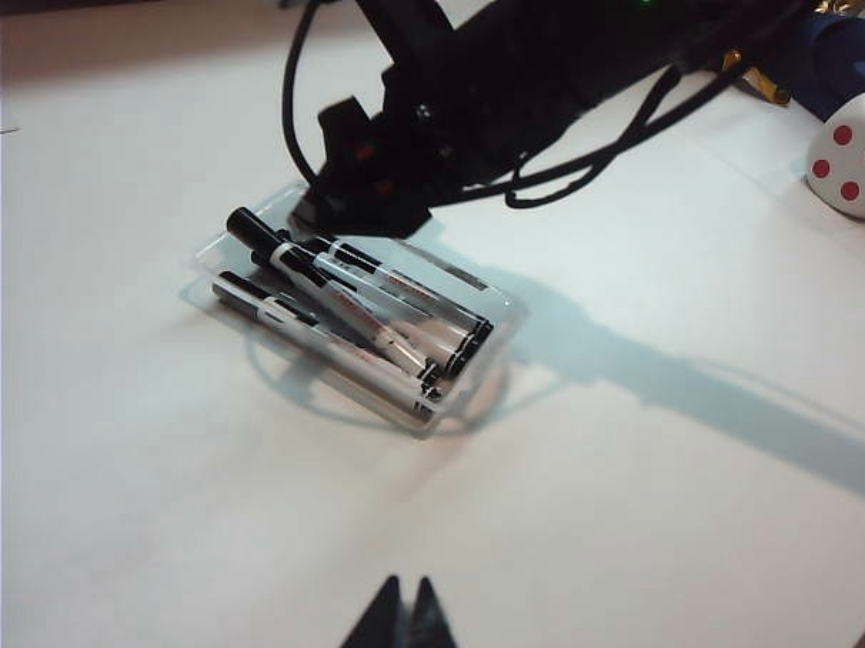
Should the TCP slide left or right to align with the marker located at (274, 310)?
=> left
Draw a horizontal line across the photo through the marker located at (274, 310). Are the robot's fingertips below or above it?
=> below
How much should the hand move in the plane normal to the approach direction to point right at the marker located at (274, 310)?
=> left: 100 millimeters / down: 77 millimeters
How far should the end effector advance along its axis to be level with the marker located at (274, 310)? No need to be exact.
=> 255 millimeters
